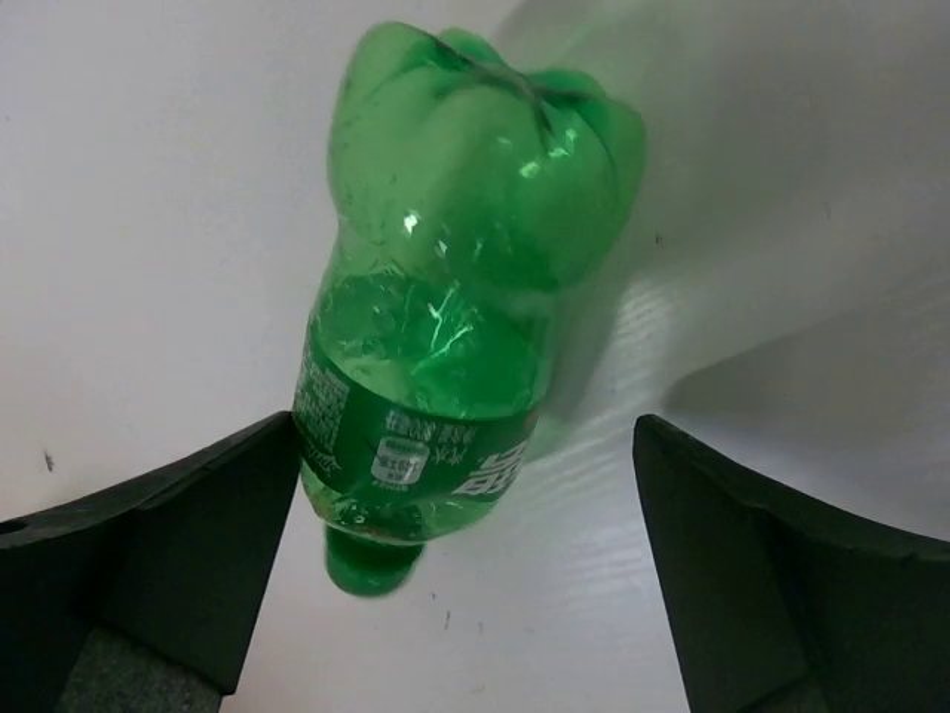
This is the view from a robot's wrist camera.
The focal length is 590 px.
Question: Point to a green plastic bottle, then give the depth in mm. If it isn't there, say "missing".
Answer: 446,297, 113mm

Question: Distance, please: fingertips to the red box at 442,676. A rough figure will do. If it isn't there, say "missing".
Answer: missing

